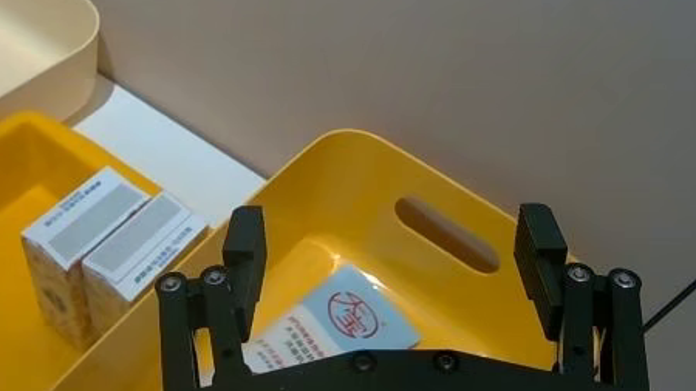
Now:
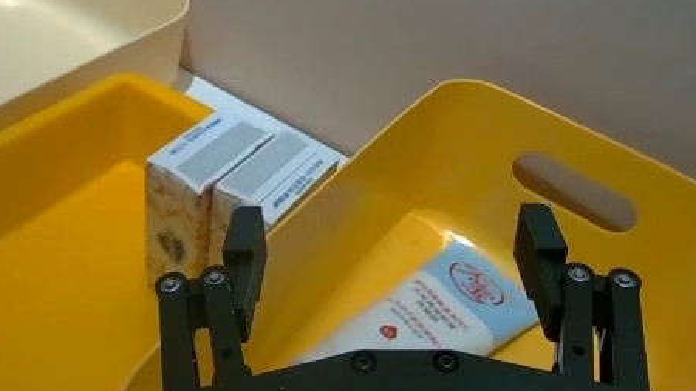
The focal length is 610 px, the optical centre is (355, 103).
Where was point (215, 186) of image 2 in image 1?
[83, 261]
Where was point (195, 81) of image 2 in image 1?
[115, 91]
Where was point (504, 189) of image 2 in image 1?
[389, 226]
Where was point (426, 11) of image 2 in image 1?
[316, 58]
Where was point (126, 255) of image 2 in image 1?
[28, 287]
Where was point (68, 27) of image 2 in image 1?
out of view
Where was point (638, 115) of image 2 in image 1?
[504, 175]
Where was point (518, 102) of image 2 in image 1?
[397, 155]
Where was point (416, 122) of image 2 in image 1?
[295, 176]
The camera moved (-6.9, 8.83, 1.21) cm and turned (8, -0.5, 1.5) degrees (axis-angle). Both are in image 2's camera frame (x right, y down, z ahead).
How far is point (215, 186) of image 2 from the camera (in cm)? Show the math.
Same point in image 1: (83, 261)
Lens distortion: small
Without the rotation = (83, 261) rotated by (-8, 0.5, -1.5) degrees = (82, 363)
Parallax in y = 363 − 186 = 177 px
Pixels from centre = 363 − 103 = 260 px
Depth = (focal length × move down − pixels from centre × move ahead) / parallax = (610 × 8.83 − 260 × 1.21) / 177 = (5386.3 − 314.6) / 177 = 5071.7 / 177 = 28.7 cm
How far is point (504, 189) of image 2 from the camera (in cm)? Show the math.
Same point in image 1: (389, 226)
Lens distortion: small
Without the rotation = (389, 226) rotated by (-8, 0.5, -1.5) degrees = (400, 317)
Parallax in y = 317 − 189 = 128 px
Pixels from centre = 317 − 103 = 214 px
Depth = (focal length × move down − pixels from centre × move ahead) / parallax = (610 × 8.83 − 214 × 1.21) / 128 = (5386.3 − 258.94) / 128 = 5127.36 / 128 = 40.1 cm
